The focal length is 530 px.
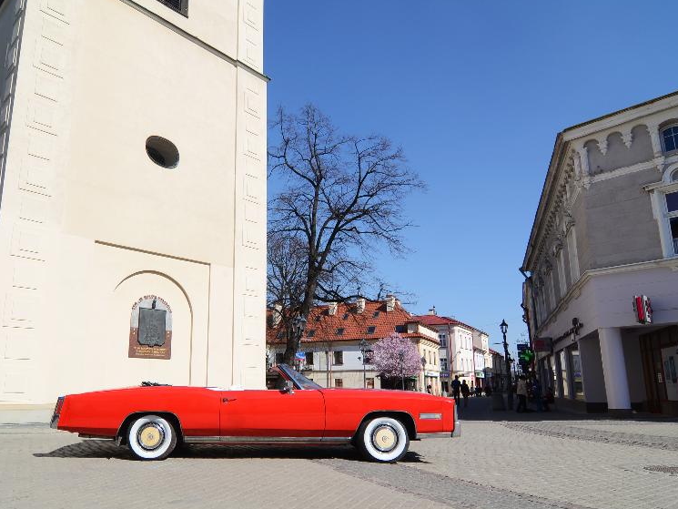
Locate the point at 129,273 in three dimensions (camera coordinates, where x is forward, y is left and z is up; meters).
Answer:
(12.85, 5.30, -0.48)

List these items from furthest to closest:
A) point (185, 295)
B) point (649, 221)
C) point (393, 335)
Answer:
point (393, 335) > point (649, 221) > point (185, 295)

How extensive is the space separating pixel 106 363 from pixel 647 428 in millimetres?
13049

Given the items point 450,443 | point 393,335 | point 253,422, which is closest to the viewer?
point 253,422

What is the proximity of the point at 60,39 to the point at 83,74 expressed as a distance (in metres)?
0.91

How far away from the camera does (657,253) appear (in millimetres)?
16743

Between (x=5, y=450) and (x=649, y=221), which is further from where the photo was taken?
(x=649, y=221)

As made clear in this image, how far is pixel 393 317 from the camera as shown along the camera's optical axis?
199 ft

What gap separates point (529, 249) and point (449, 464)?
29.6m

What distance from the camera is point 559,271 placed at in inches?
991

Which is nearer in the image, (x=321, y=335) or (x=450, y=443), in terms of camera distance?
(x=450, y=443)

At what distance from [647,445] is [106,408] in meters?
9.43

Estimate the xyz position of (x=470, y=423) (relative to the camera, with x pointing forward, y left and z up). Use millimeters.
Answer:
(16408, -4033, -5243)

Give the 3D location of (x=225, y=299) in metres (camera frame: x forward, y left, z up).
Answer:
(14.77, 3.27, -1.29)

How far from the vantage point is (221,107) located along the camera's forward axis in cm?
1644

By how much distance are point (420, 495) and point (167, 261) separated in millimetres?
10335

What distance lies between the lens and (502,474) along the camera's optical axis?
6.74 m

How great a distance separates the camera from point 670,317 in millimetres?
16222

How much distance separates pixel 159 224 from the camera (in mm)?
13758

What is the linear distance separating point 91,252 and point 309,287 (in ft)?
36.6

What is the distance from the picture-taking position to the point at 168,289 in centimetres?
1369

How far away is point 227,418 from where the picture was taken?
7.09 m

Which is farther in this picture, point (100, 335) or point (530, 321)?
point (530, 321)
